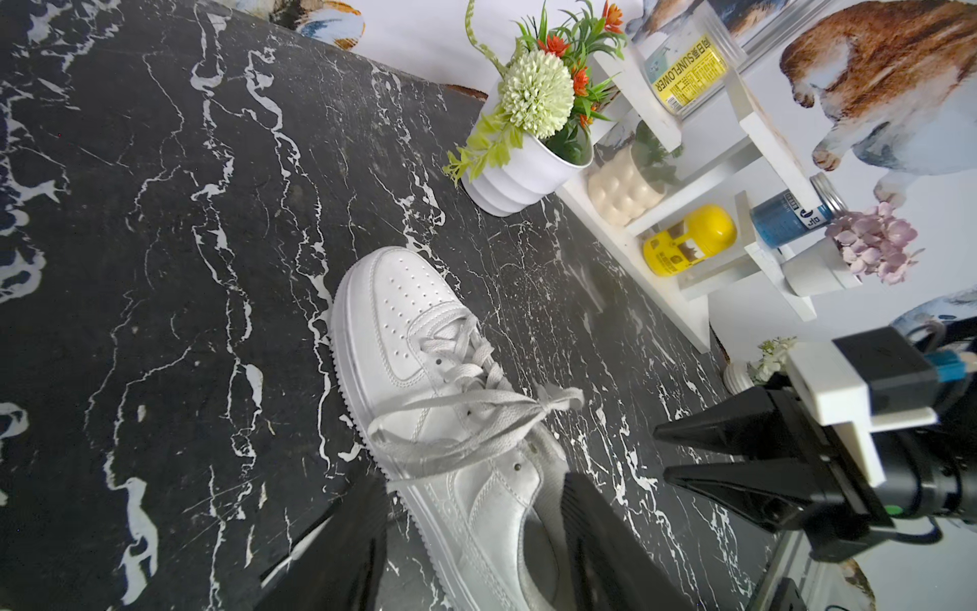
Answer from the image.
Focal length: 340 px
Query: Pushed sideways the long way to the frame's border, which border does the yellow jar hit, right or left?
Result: Left.
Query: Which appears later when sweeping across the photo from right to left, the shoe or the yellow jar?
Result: The shoe.
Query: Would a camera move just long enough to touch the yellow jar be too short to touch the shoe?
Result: No.
